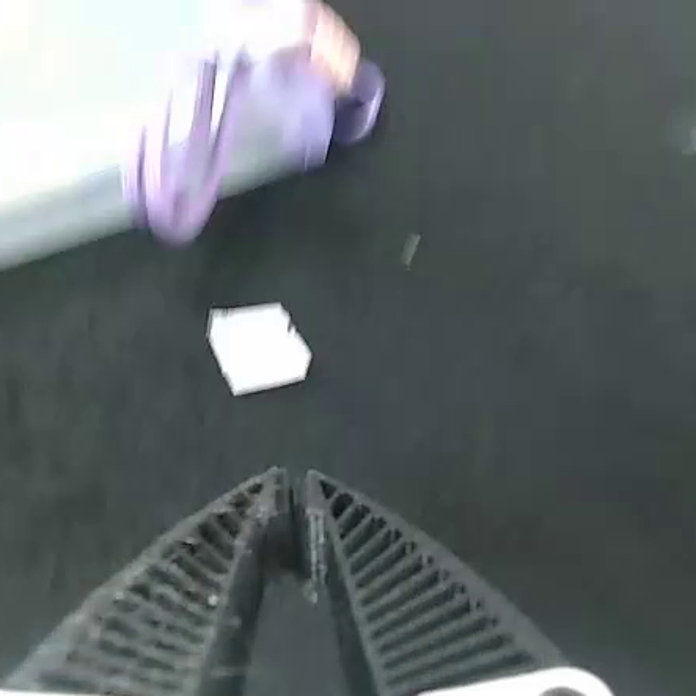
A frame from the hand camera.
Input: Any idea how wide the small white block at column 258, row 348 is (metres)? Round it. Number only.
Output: 0.03
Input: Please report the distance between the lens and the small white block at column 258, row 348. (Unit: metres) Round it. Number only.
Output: 0.22
